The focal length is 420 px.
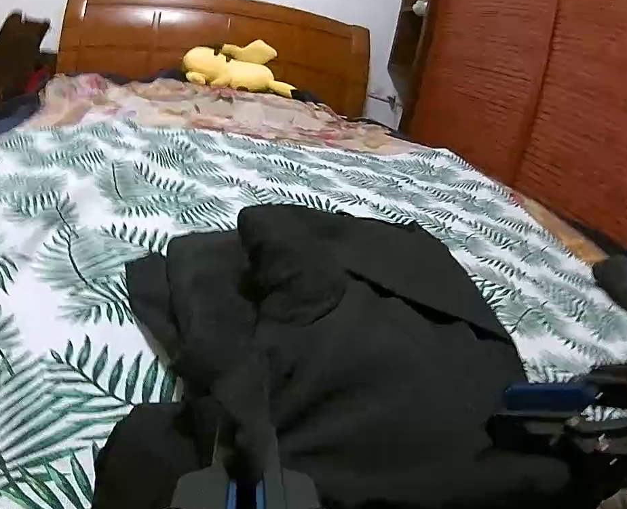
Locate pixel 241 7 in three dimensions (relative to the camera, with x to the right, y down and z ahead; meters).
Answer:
(-0.263, -1.123, 1.617)

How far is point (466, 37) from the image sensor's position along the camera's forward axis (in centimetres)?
138.1

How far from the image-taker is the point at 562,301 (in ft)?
1.711

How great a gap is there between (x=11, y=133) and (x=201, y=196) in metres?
0.610

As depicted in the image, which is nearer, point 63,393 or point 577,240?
point 63,393

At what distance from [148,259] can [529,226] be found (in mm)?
764

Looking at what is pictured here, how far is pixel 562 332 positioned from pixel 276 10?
1.778m

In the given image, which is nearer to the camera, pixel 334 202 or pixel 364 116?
pixel 334 202

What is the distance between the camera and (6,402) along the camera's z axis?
0.159 m

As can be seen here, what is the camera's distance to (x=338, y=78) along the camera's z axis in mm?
1874

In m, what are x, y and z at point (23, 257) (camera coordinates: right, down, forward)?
(-0.242, -0.009, 0.294)

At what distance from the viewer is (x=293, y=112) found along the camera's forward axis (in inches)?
59.41

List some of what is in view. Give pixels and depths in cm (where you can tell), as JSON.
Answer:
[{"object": "slatted wardrobe", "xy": [597, 72]}, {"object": "garment", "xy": [366, 357]}, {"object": "yellow plush toy", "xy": [233, 66], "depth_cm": 155.6}, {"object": "wooden headboard", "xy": [210, 25], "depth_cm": 159.9}]

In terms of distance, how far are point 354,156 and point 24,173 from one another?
74.5 centimetres

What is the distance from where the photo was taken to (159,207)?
45.6cm

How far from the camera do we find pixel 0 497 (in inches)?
4.22

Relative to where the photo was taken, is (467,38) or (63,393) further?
(467,38)

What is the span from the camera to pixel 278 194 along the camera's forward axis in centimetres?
60.1
